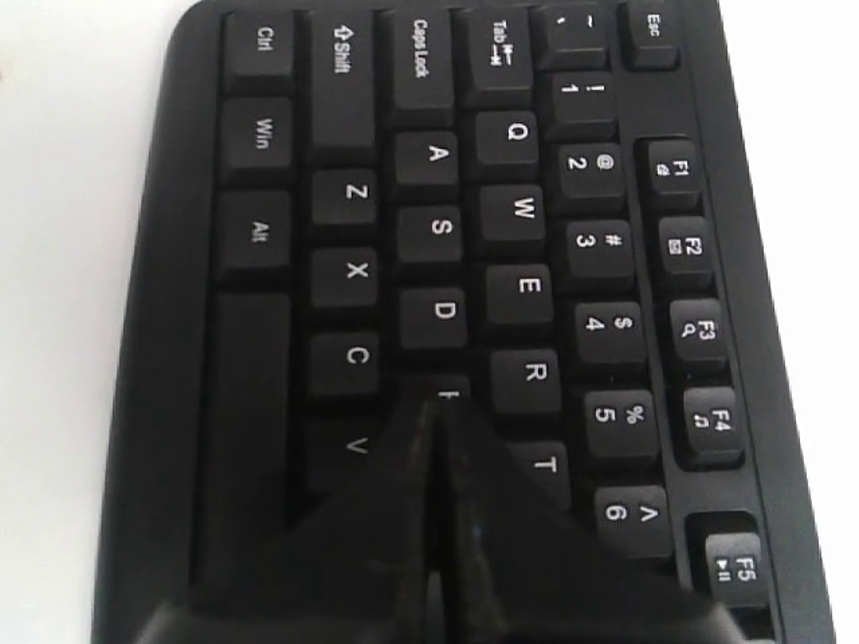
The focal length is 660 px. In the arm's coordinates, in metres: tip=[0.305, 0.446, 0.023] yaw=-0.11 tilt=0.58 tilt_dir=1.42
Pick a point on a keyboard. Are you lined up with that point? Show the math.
Keyboard: at (443, 228)
Going straight down, the gripper lands at: (432, 477)
Error right in the image ≈ 0.001 m
Error up in the image ≈ 0.054 m
Image right, in the arm's axes = (cos(yaw), sin(yaw)) = (cos(-0.11), sin(-0.11)) = (0.994, -0.110)
Image up, in the arm's axes = (-sin(yaw), cos(yaw)) = (0.110, 0.994)
Move = error right × image right + error up × image up = 0.001 × (0.994, -0.110) + 0.054 × (0.110, 0.994) = (0.007, 0.054) m
Target = tip + move = (0.305, 0.446) + (0.007, 0.054) = (0.312, 0.500) m
Distance to move = √(0.007² + 0.054²) = 0.054 m
Lined up (within 0.02 m)? 0.054 ≥ 0.02, so no
